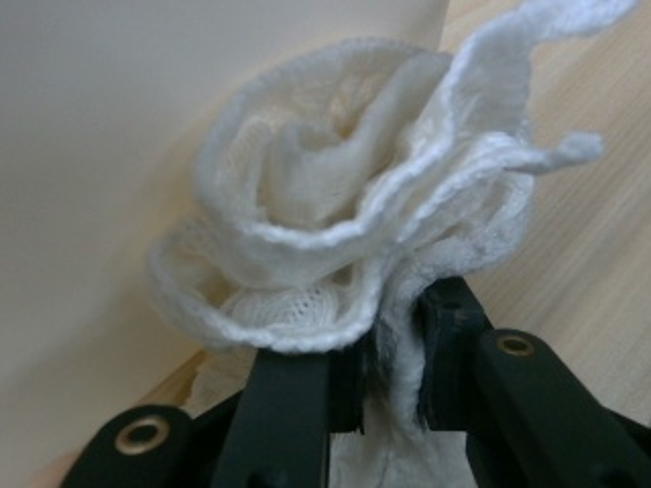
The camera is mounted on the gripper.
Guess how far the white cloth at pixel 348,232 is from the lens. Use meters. The camera is 0.080 meters from the white cloth at pixel 348,232.
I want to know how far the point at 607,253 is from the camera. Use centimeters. The point at 607,253 sits about 14.1 centimeters away.
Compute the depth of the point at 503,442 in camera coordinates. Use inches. It's 2.4 inches away.
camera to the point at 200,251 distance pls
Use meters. Looks like 0.090 meters.
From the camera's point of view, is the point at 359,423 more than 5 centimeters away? Yes
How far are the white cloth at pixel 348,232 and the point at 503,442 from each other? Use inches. Straight line: 1.6 inches.
